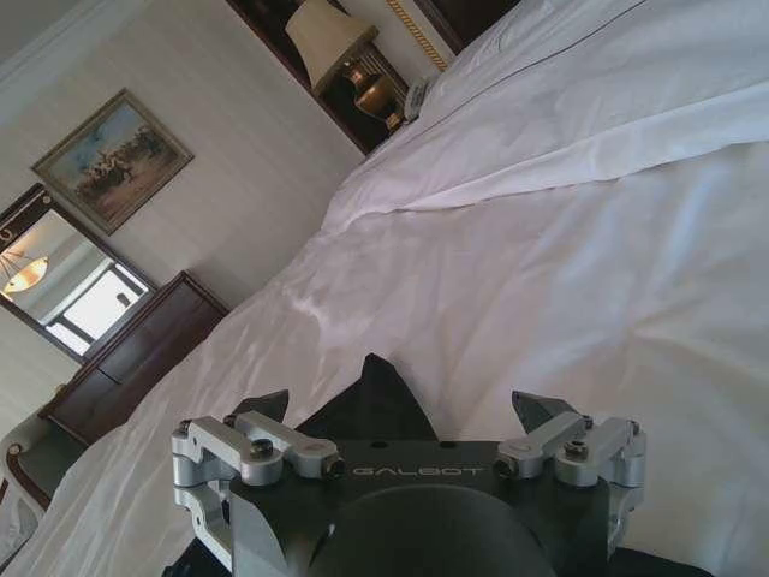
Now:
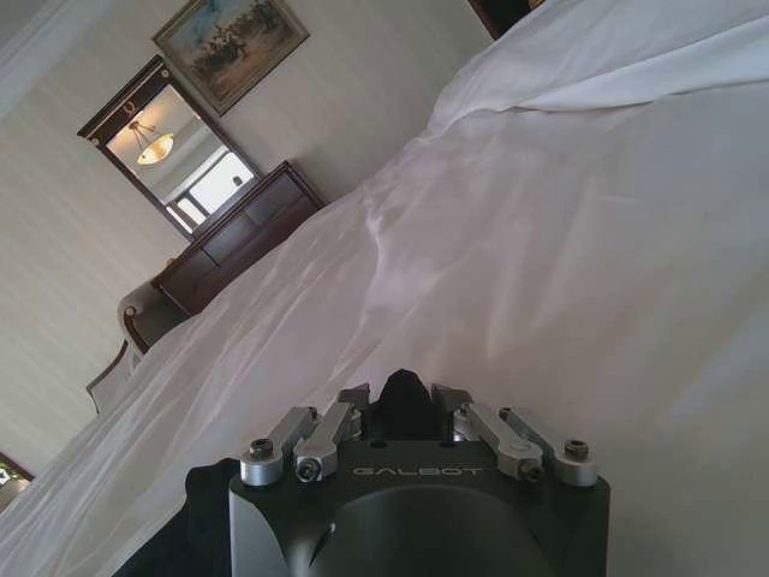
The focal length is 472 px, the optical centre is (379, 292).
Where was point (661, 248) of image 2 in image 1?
[482, 271]
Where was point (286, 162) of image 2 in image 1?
[183, 273]
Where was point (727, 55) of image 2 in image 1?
[500, 182]
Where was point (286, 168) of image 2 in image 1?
[184, 278]
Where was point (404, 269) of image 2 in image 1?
[345, 321]
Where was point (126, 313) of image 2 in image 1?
[10, 452]
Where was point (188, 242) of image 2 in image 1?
[78, 365]
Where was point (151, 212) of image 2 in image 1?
[31, 336]
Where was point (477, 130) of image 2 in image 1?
[372, 227]
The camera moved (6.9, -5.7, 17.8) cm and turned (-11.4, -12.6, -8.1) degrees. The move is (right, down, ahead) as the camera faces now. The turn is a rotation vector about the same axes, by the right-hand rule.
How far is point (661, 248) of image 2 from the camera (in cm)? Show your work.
Same point in image 1: (482, 271)
Lens distortion: small
Corrected for the turn = (482, 271) rotated by (11.4, 12.6, 8.1) degrees = (612, 194)
Shift in y = 194 - 248 = -54 px
Pixels from centre = 194 - 292 = -98 px
Depth = (focal length · move down - pixels from centre · move ahead) / shift = (472 · (-5.7) - (-98) · 17.8) / (-54) = (-2690.4 - (-1744.4)) / (-54) = -946 / (-54) = 17.5 cm
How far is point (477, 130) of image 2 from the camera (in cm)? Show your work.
Same point in image 1: (372, 227)
Lens distortion: small
Corrected for the turn = (372, 227) rotated by (11.4, 12.6, 8.1) degrees = (497, 132)
Shift in x = 497 - 477 = 20 px
Pixels from centre = 497 - 379 = 118 px
Depth = (focal length · move right - pixels from centre · move ahead) / shift = (472 · 6.9 - 118 · 17.8) / 20 = (3256.8 - 2100.4) / 20 = 1156.4 / 20 = 57.8 cm
